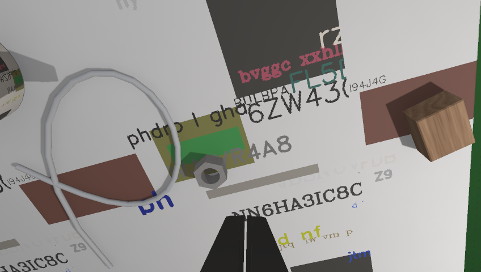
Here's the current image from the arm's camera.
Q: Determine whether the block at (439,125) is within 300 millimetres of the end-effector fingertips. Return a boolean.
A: True
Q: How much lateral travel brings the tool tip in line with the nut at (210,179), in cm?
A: 3.3 centimetres to the left, roughly.
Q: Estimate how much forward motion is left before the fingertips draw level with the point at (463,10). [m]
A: Still 0.125 metres.
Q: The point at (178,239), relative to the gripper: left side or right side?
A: Left, as far as I can tell.
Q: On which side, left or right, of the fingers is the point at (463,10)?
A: Right, I think.
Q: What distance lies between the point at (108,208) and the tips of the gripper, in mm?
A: approx 199 millimetres
